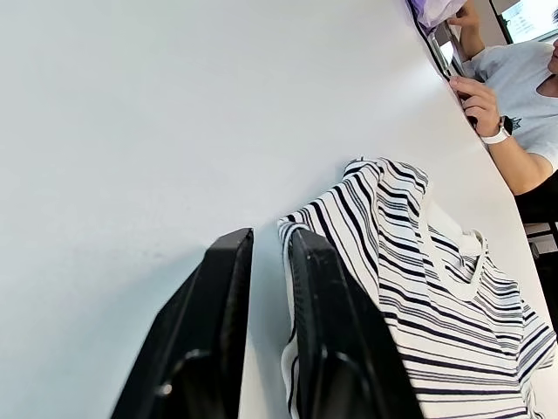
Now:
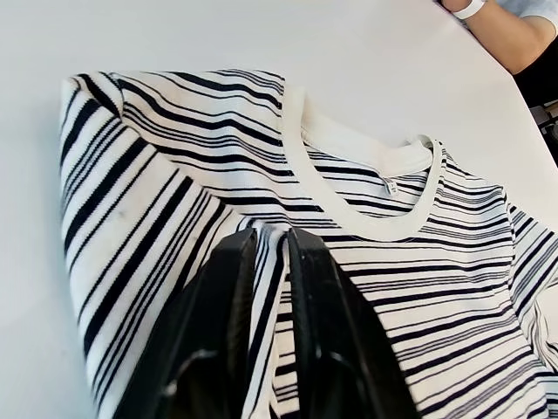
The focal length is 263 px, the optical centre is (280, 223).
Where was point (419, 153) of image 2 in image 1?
[474, 242]
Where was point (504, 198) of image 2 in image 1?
[518, 291]
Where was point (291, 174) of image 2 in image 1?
[419, 235]
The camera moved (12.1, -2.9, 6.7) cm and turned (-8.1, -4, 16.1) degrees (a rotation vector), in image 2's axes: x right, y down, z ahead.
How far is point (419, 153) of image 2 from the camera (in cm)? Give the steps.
Match in image 1: (474, 242)
Lens distortion: small
Corrected for the turn = (474, 242) rotated by (8.1, 4, -16.1) degrees = (499, 144)
Disparity in x = 499 − 419 = 80 px
Pixels from centre = 499 − 280 = 219 px
Depth = (focal length × move right − pixels from centre × move ahead) ÷ disparity = (263 × 12.1 − 219 × 6.7) ÷ 80 = (3182.3 − 1467.3) ÷ 80 = 1715 ÷ 80 = 21.4 cm
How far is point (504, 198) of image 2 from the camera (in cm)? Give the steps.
Match in image 1: (518, 291)
Lens distortion: small
Corrected for the turn = (518, 291) rotated by (8.1, 4, -16.1) degrees = (556, 182)
Disparity in x = 556 − 504 = 52 px
Pixels from centre = 556 − 280 = 276 px
Depth = (focal length × move right − pixels from centre × move ahead) ÷ disparity = (263 × 12.1 − 276 × 6.7) ÷ 52 = (3182.3 − 1849.2) ÷ 52 = 1333.1 ÷ 52 = 25.6 cm
